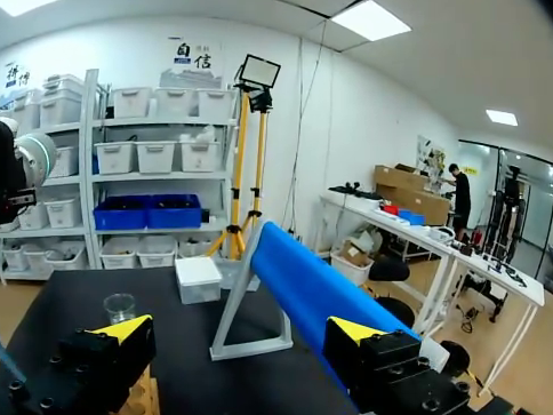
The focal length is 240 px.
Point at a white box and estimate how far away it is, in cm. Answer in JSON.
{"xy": [199, 277], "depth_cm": 57.7}
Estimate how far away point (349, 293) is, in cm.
17.5
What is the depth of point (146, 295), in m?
0.59
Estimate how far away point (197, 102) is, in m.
1.69
